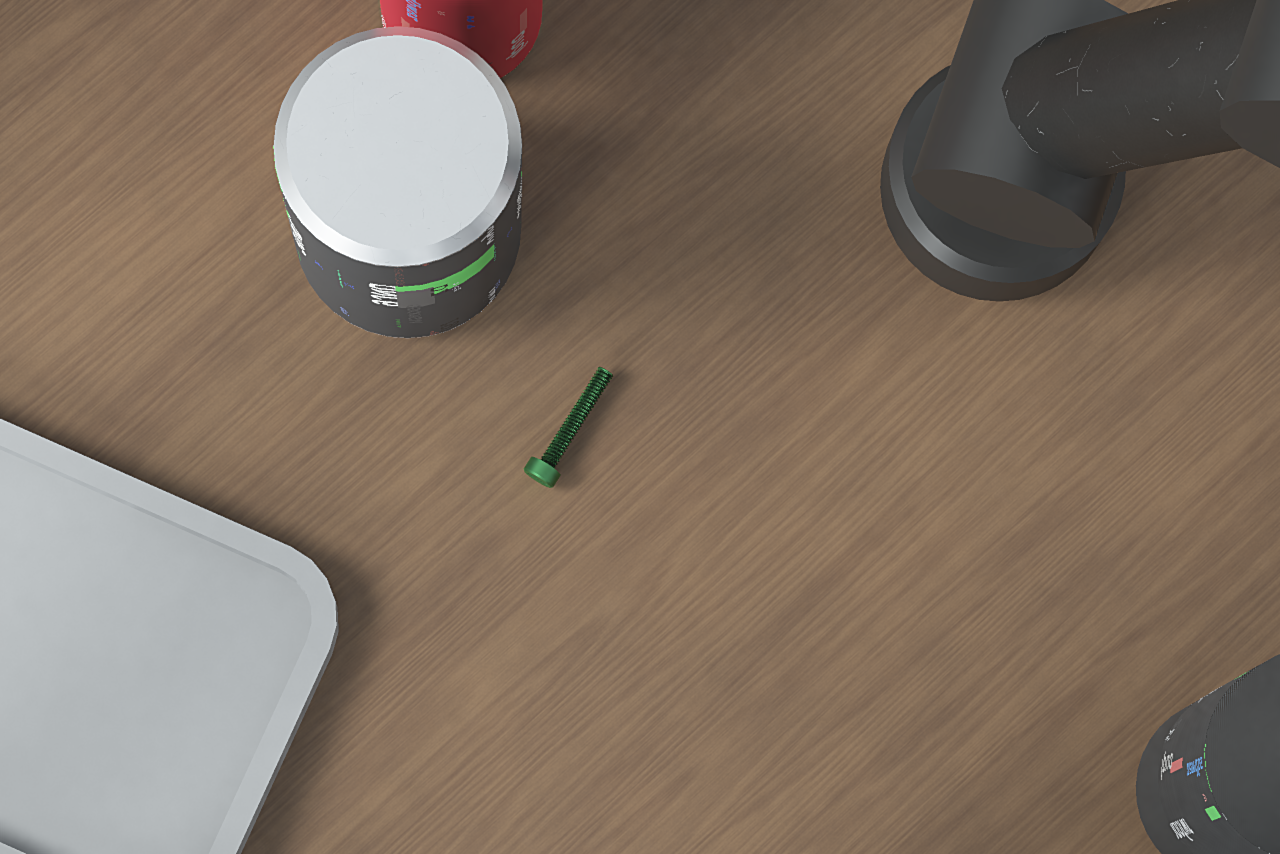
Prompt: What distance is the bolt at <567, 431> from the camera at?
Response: 1.141 m

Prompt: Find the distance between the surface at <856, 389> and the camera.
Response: 1.155 m

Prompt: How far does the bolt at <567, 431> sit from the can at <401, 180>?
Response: 0.127 m

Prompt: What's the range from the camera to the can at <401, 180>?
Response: 1.049 m

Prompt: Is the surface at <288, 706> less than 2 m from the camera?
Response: yes

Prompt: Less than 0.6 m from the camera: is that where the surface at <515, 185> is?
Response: no

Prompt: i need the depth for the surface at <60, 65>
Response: 1.166 m

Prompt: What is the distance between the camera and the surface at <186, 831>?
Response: 1.118 m

